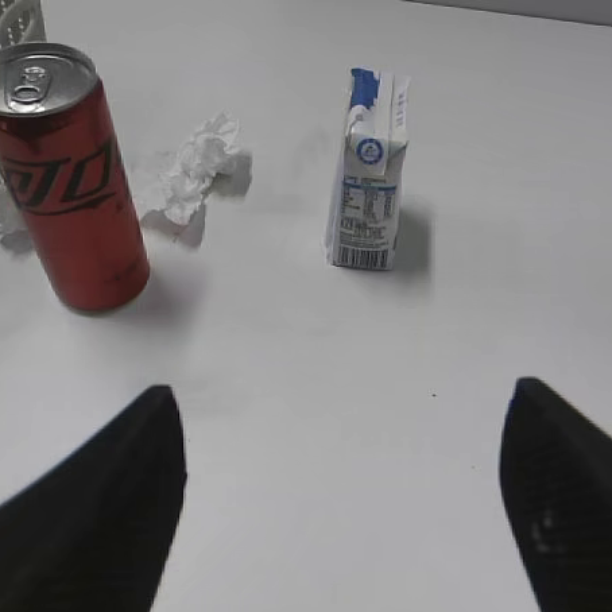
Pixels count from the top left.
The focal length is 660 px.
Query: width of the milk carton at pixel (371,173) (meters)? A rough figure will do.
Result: 0.03m.
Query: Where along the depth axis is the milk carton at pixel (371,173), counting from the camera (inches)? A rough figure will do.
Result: 14in.
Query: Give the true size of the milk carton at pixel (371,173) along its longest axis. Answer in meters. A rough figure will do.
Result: 0.12m.
